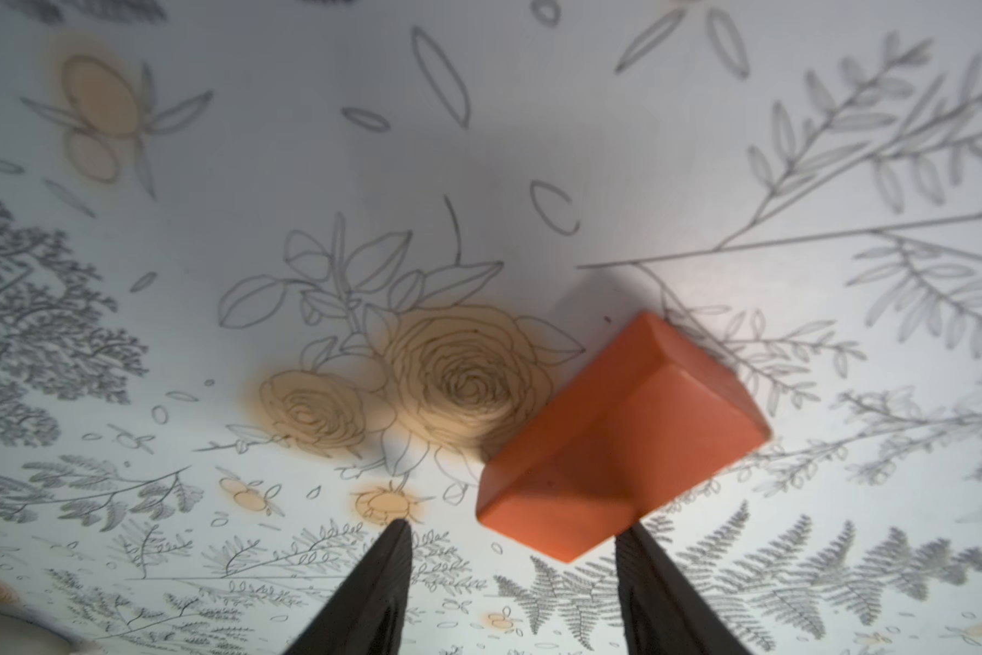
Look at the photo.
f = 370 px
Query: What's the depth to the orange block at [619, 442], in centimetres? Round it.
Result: It's about 7 cm away.
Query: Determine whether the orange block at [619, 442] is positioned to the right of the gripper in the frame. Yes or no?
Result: Yes.
